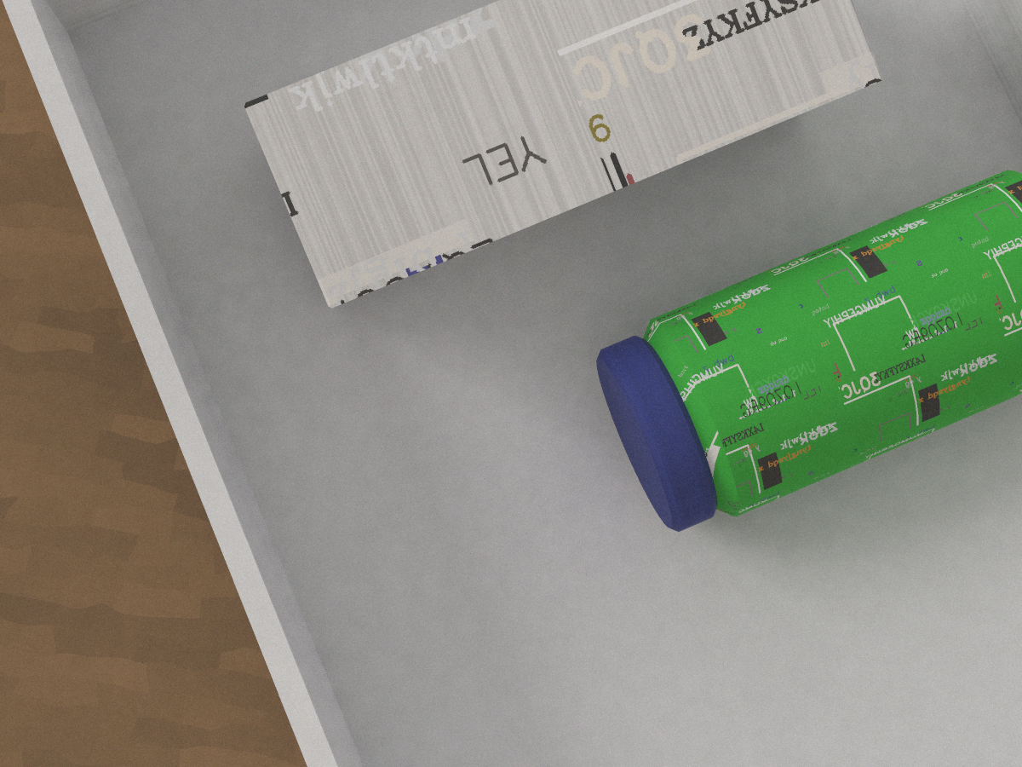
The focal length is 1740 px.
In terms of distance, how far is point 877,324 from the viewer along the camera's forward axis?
50.9 centimetres

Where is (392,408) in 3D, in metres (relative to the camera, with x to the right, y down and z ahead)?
(-0.039, 0.008, 0.571)

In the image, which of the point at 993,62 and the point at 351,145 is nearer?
the point at 351,145

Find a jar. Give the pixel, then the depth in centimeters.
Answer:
(824, 358), 50.7 centimeters

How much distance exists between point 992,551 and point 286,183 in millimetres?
257

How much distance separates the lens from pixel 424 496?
567mm

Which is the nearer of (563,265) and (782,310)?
(782,310)

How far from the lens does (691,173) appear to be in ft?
1.918

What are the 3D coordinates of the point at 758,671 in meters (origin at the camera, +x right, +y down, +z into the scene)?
(0.079, 0.092, 0.558)

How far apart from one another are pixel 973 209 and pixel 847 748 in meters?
0.174

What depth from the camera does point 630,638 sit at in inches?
22.02

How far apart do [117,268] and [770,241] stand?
0.215m

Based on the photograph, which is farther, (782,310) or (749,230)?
(749,230)

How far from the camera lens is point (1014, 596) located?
22.12 inches

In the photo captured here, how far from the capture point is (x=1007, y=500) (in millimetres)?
567

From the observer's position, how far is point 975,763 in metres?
0.553

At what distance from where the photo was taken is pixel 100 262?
0.582m

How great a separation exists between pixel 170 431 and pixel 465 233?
0.463 ft
